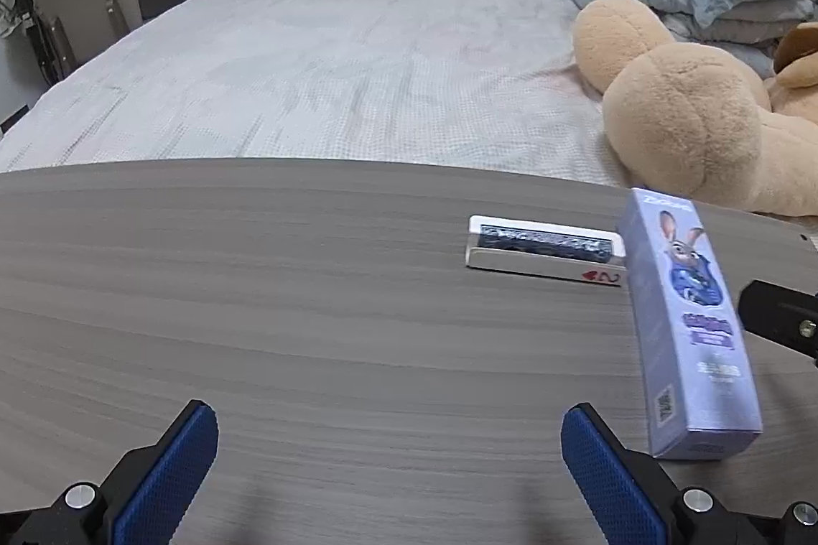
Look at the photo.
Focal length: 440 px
**Question:** Find the small box at 541,252 in the image. Is the purple box at 689,327 to the right or left of it?
**Answer:** right

**Question:** Is the small box at 541,252 too wide to be grasped by fingers that can open only to 0.062 m? Reply YES or NO.
**Answer:** NO

